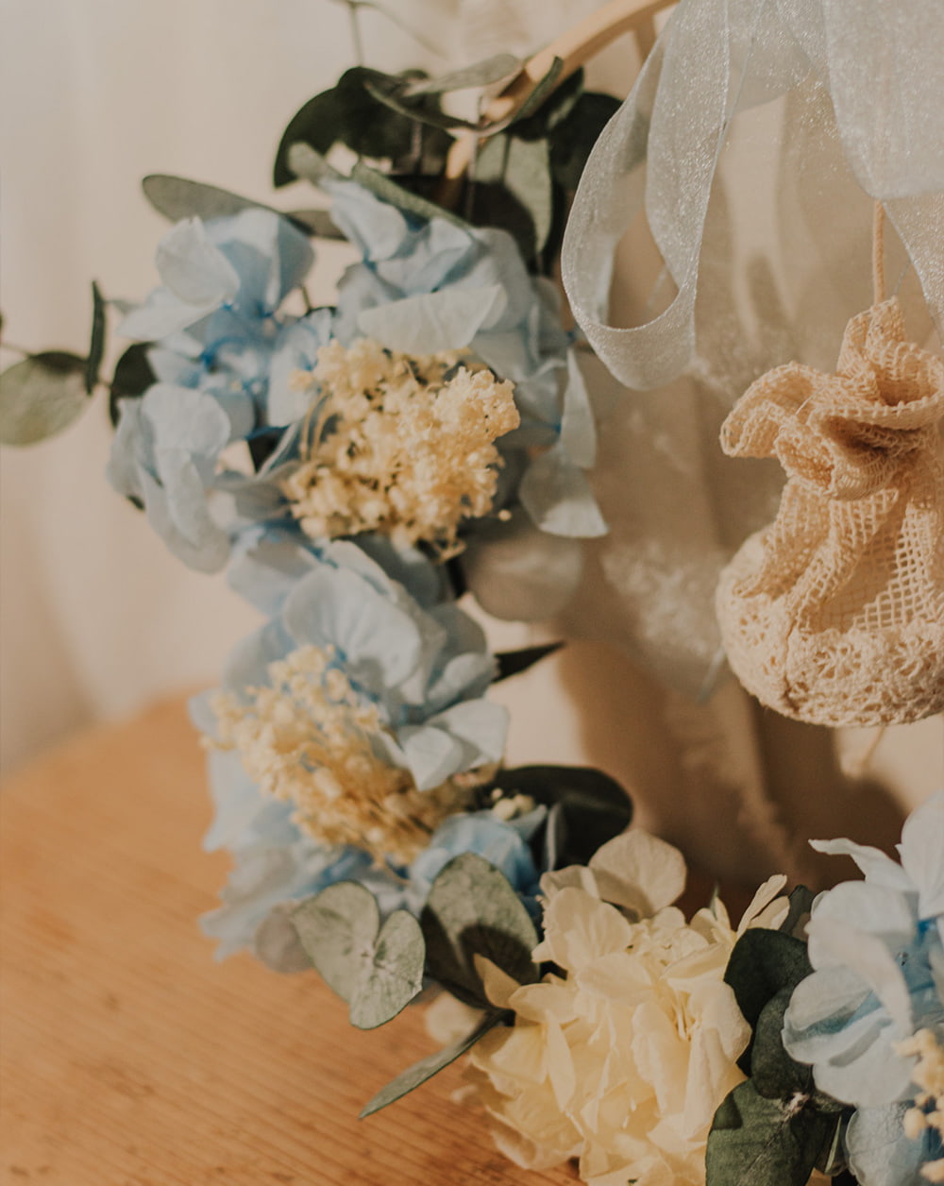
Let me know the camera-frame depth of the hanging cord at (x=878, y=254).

11.6 inches

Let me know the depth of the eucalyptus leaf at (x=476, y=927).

12.9 inches

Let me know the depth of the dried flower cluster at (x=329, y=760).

13.6 inches

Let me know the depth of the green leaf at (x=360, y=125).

14.1 inches

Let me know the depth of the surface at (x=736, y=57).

11.6 inches

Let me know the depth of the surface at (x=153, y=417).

13.8 inches

